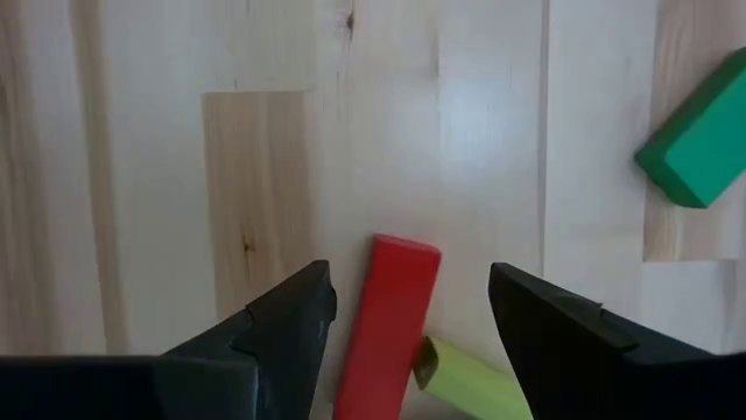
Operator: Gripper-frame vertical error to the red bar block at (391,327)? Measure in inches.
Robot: 1.3 in down
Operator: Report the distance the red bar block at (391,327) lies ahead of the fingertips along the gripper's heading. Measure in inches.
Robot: 0.8 in
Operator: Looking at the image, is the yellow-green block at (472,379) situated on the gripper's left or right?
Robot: right
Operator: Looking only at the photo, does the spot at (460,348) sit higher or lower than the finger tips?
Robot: lower
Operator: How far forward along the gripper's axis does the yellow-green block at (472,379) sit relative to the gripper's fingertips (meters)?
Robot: 0.009 m
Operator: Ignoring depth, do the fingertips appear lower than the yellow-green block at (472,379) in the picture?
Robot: no
